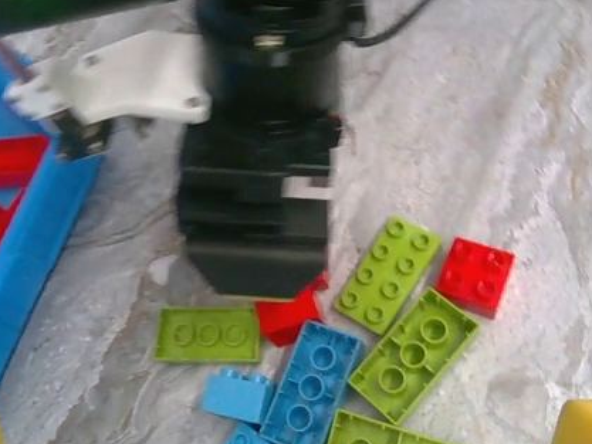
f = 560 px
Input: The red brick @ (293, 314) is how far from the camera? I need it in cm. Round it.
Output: 29 cm
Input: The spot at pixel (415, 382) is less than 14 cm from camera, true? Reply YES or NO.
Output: NO
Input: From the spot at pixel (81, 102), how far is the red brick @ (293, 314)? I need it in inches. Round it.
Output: 6 in
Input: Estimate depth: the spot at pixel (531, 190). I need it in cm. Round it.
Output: 32 cm
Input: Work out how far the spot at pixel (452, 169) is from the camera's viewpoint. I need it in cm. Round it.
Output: 34 cm
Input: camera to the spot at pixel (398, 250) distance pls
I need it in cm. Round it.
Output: 31 cm
